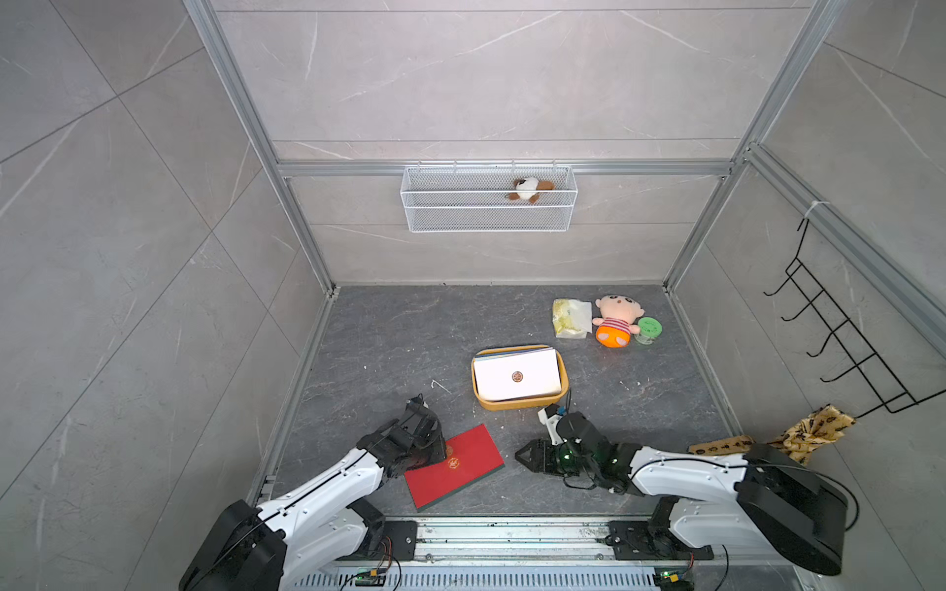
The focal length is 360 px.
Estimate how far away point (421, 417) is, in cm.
66.6
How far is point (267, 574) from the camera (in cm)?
40.4
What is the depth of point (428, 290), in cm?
122.1
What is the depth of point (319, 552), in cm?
53.8
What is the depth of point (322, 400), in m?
0.964
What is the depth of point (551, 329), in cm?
110.5
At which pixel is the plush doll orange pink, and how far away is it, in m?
(615, 326), 1.043 m
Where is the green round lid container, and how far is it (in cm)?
(651, 328), 104.9 cm
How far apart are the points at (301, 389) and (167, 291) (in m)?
0.446
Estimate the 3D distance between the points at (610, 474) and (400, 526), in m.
0.450
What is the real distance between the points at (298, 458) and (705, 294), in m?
1.222
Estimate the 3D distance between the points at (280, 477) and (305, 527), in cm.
46.5
